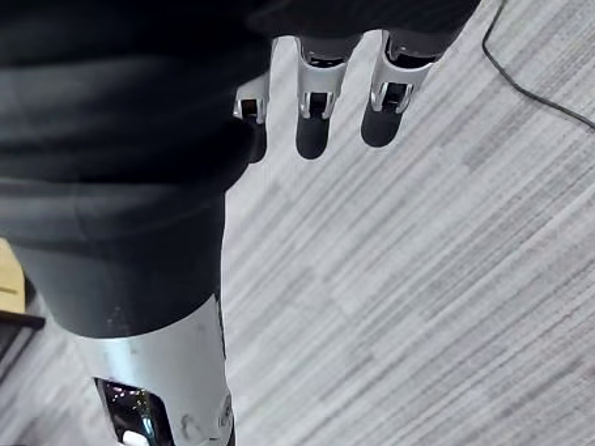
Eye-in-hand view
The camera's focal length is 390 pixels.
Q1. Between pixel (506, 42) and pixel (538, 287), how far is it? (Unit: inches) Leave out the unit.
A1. 17.9

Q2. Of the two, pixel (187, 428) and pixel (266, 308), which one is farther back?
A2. pixel (266, 308)

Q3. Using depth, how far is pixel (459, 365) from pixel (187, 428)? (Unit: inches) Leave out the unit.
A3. 26.4

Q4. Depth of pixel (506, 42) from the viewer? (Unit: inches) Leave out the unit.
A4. 31.1

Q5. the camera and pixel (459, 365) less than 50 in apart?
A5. yep

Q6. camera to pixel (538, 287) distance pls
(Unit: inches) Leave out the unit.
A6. 25.3

